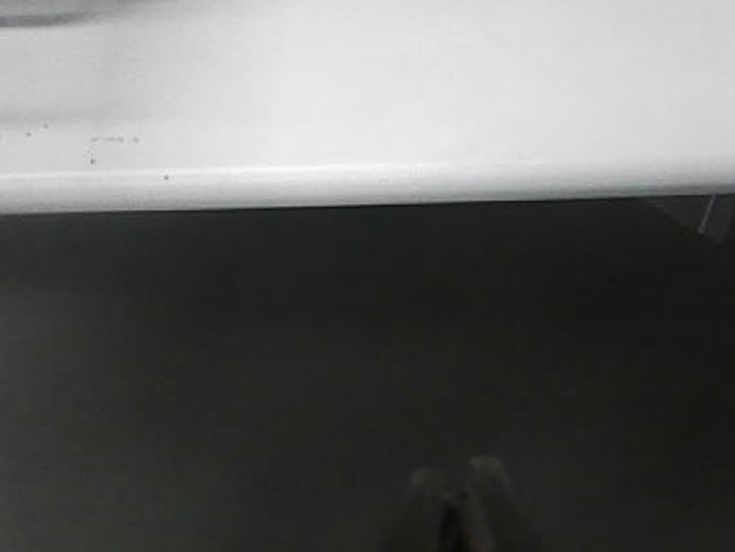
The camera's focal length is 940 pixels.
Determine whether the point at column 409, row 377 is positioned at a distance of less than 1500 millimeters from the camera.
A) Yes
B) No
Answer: A
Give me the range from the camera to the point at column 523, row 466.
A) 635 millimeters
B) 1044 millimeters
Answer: B
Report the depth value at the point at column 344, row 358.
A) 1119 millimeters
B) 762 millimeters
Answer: A
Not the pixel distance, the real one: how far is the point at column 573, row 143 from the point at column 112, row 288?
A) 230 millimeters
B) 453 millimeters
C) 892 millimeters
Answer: C
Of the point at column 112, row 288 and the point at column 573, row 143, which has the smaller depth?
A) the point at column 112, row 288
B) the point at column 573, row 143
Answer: B
